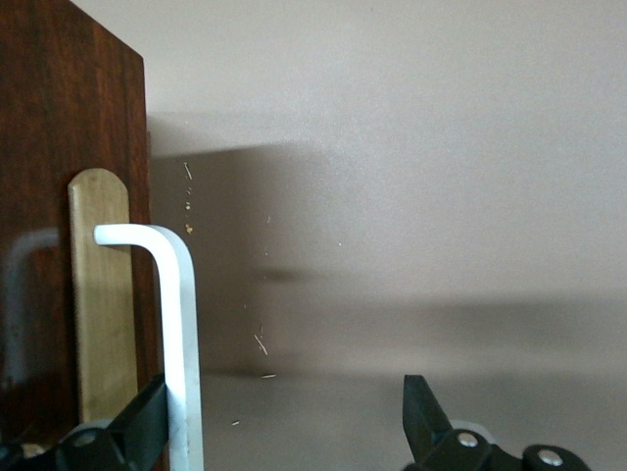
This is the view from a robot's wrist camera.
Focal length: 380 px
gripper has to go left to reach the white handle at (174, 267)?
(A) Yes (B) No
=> (A)
